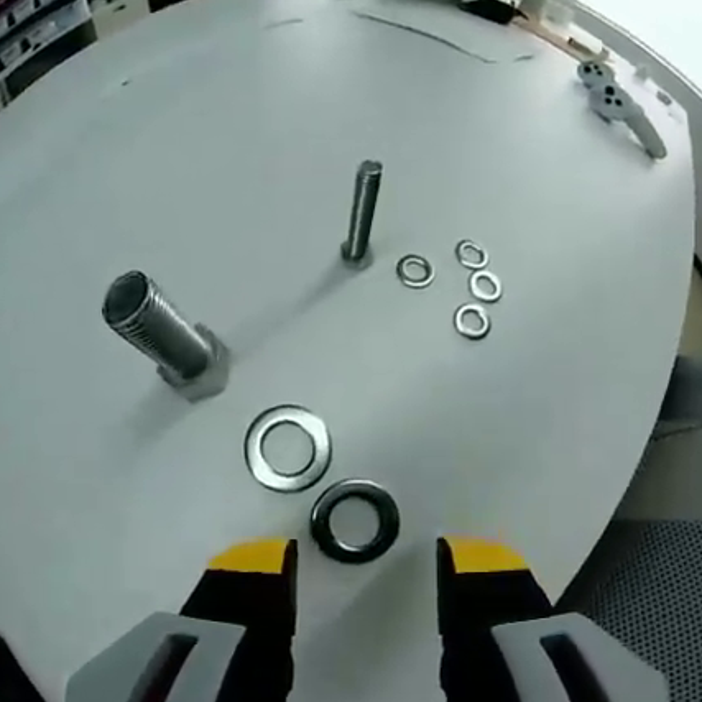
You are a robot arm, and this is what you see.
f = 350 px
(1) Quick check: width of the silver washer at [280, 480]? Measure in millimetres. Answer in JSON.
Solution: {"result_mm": 36}
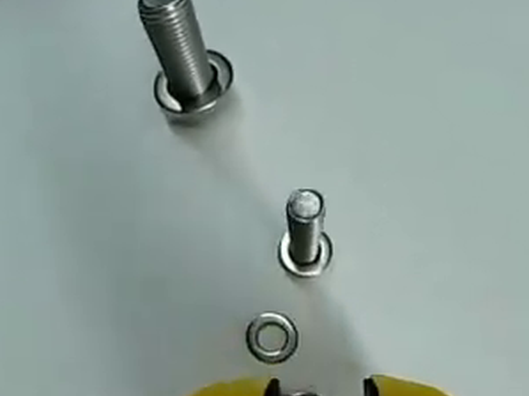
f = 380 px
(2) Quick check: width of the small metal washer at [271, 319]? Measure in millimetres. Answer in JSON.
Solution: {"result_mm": 19}
